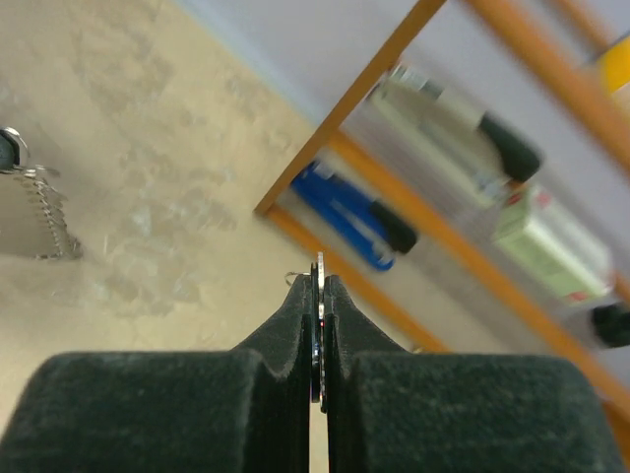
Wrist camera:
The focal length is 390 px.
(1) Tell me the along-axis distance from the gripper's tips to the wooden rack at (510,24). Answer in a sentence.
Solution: Projected onto the approach axis, the distance from the fingertips to the wooden rack at (510,24) comes to 114 mm.
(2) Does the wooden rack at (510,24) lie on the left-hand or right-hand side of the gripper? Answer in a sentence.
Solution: With the gripper as reference, the wooden rack at (510,24) sits to the right.
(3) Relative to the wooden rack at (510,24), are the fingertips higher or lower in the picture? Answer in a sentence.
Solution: In the picture, the fingertips appear lower than the wooden rack at (510,24).
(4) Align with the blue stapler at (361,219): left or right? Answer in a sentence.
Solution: Relative to the end effector, the blue stapler at (361,219) falls on the right.
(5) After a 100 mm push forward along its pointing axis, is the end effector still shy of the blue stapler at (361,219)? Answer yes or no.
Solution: Yes
